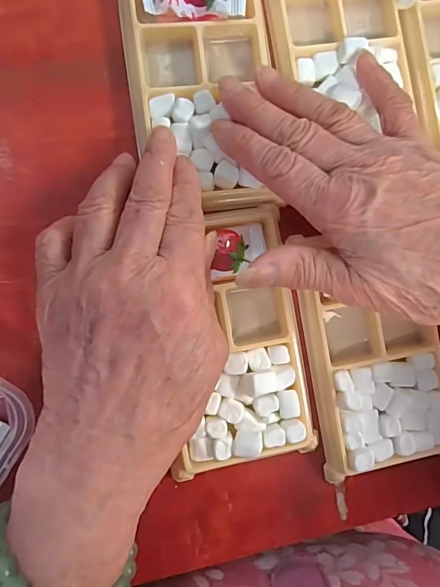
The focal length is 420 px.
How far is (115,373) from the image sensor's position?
0.166 meters

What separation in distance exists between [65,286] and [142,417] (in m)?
0.062

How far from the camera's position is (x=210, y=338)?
178mm

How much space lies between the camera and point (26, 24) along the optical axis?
221mm

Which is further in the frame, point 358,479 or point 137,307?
point 358,479

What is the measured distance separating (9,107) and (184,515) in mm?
235

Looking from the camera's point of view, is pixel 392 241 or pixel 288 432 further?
pixel 288 432

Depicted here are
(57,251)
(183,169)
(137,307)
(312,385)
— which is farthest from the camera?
(312,385)

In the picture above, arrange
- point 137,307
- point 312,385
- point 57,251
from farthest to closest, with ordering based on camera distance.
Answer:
point 312,385, point 57,251, point 137,307

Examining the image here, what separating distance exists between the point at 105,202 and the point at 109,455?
0.348ft

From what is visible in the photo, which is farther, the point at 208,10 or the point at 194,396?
the point at 208,10

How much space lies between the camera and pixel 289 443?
0.737 feet

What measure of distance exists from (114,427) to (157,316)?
45 mm

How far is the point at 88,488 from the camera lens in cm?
16.4

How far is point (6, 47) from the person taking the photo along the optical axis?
21.9 centimetres

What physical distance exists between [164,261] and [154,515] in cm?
14.1

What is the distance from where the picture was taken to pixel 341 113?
20.1 centimetres

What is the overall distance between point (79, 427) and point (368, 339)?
0.162 metres

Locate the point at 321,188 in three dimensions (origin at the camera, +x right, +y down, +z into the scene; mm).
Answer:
(46, -48, 189)

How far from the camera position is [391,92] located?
0.695 feet

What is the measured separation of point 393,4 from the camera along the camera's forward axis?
23.5 centimetres

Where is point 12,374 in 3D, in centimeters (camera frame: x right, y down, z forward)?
(-10.3, 4.0, 21.3)

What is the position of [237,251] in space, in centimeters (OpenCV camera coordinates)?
(1.0, -2.3, 22.6)
